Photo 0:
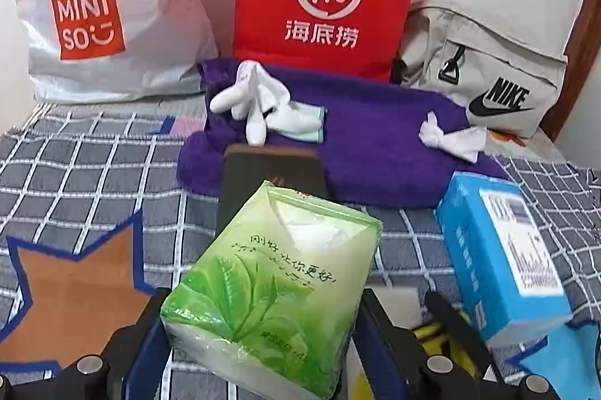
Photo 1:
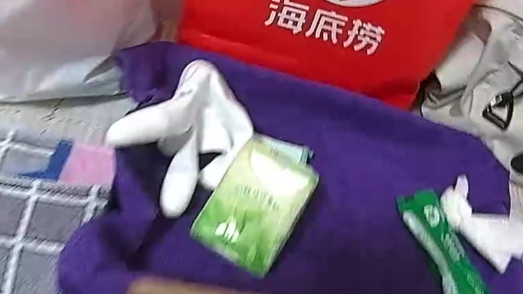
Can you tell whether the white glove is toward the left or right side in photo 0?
Right.
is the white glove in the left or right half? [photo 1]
Right.
